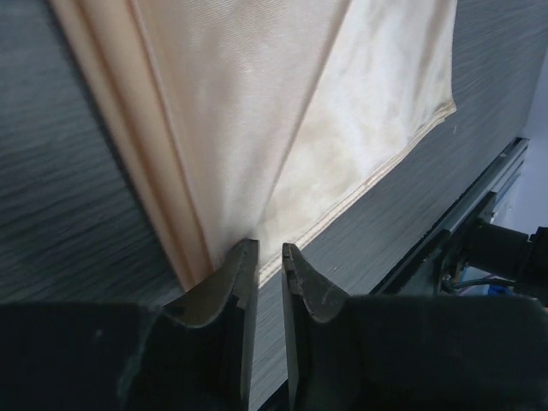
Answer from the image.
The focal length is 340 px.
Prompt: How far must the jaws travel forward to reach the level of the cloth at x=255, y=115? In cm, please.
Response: 3.5

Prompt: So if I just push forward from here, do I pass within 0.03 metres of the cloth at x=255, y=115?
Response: No

